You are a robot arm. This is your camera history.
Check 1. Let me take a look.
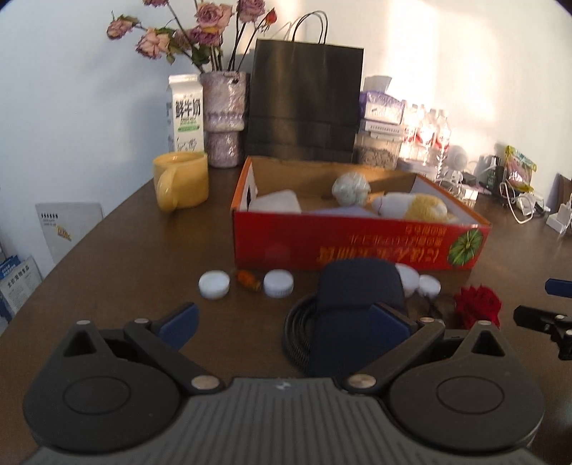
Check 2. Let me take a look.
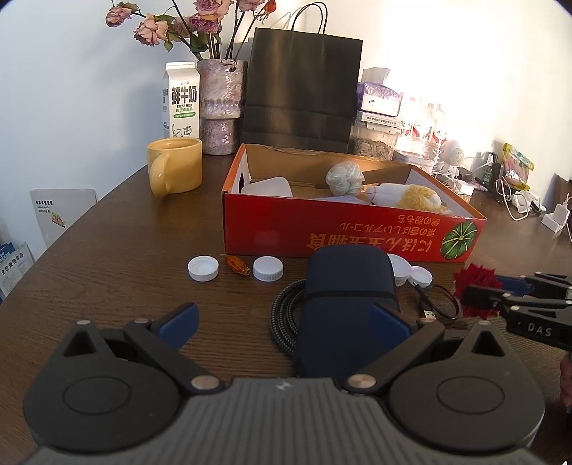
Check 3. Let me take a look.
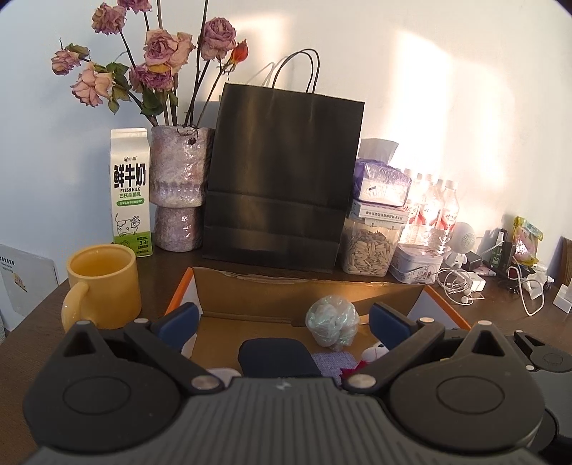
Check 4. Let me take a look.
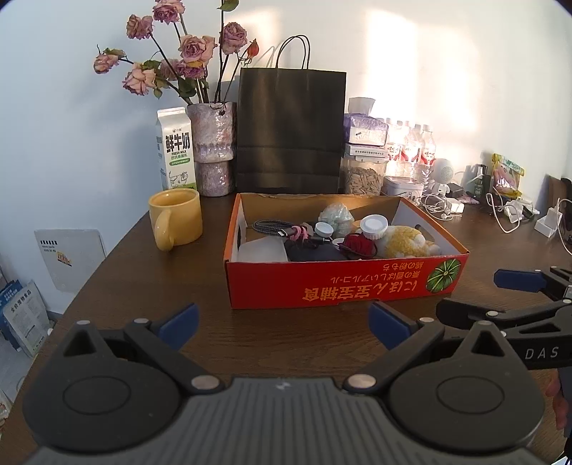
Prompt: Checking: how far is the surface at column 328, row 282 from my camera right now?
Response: ~30.1cm

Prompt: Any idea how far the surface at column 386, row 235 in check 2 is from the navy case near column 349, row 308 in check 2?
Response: ~13.4cm

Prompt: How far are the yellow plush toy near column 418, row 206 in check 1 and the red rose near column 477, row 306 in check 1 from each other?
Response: ~15.3cm

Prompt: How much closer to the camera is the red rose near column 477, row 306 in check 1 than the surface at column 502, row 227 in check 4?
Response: 37.5cm

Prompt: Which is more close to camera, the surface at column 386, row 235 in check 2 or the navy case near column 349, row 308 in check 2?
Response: the navy case near column 349, row 308 in check 2

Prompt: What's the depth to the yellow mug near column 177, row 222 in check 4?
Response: ~42.2cm

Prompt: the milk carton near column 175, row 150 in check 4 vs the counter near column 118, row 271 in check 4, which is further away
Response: the milk carton

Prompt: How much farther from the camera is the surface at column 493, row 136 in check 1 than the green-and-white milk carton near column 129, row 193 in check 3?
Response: 26.3cm

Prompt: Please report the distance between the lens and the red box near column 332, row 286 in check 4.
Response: ~30.6cm

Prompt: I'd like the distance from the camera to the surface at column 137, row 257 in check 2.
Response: ~26.2cm

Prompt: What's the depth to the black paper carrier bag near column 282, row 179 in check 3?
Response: ~46.3cm

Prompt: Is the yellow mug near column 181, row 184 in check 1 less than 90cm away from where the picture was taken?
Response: yes

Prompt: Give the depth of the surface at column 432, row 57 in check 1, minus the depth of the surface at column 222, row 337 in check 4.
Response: 28.5cm

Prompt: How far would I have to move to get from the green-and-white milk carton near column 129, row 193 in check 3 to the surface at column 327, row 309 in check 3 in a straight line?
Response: ~36.6cm

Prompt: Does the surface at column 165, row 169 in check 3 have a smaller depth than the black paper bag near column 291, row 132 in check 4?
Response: yes

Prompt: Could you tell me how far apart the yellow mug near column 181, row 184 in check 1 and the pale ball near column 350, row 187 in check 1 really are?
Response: ~27.1cm

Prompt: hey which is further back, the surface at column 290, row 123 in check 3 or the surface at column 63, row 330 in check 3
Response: the surface at column 290, row 123 in check 3

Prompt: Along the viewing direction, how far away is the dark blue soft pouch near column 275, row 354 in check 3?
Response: ~23.5cm

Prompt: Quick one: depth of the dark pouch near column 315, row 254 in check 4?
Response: ~35.0cm

